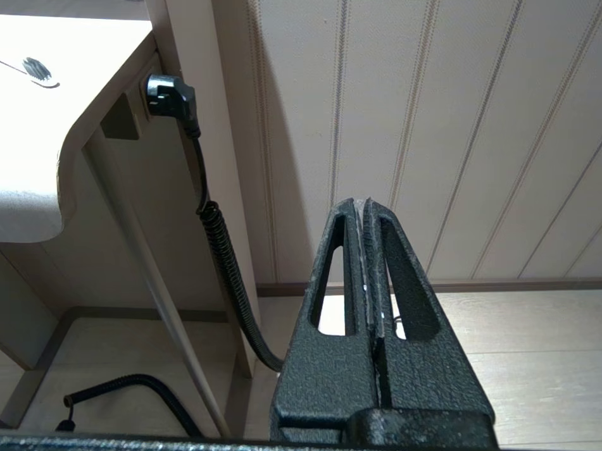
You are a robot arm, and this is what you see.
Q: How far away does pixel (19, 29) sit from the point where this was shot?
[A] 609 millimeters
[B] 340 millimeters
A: B
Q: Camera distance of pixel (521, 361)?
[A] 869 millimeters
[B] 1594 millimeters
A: A
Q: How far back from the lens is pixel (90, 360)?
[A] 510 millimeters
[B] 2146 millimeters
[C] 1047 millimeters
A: C
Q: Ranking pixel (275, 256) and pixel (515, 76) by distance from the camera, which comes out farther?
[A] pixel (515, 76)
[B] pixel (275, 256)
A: B
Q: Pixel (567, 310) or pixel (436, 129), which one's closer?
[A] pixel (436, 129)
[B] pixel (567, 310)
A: A
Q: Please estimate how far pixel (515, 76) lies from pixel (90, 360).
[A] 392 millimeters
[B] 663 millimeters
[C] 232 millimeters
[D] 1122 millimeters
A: D
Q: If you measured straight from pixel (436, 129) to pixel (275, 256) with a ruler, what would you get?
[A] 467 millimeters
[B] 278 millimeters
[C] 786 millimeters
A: A
